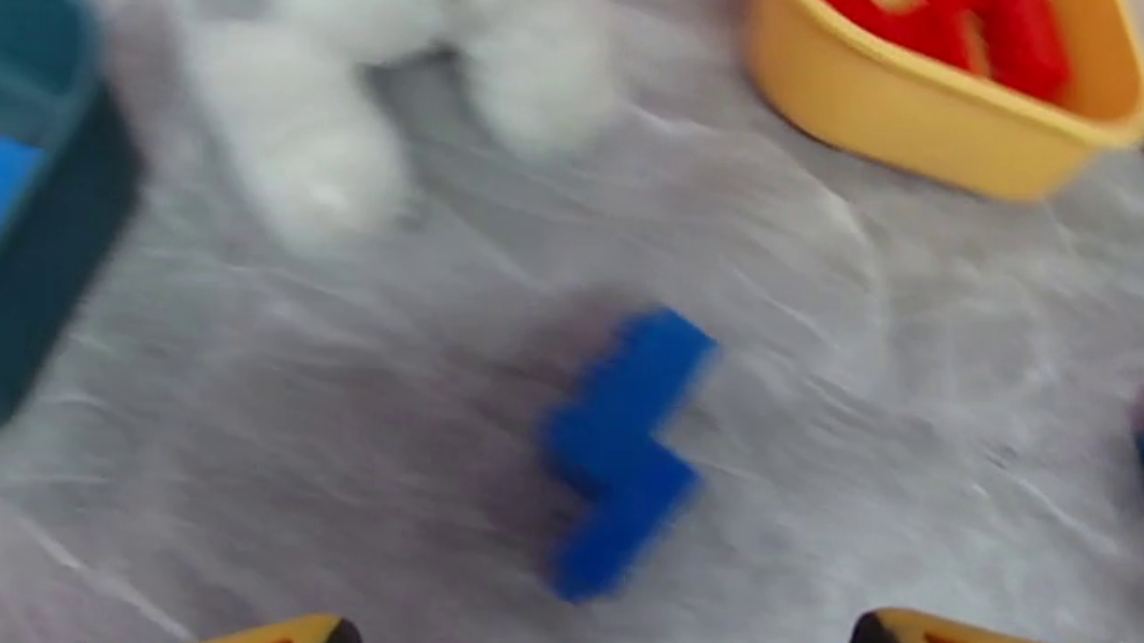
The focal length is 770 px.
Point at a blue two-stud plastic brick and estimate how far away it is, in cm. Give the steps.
Pixel: (599, 443)
Endpoints: (561, 408), (683, 505)
Apparent size = √((683 − 561)² + (505 − 408)²) = 156 px
Actual size ≈ 3.7 cm
Distance from the camera = focal length × actual size / apparent size = 770 × 3.7 / 156 = 18.3 cm
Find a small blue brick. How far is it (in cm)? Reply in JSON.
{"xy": [2, 165], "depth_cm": 19.0}
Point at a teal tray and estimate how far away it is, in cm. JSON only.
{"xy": [2, 42], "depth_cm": 22.4}
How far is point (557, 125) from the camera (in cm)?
23.5
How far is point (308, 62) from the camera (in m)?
0.176
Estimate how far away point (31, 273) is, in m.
0.169
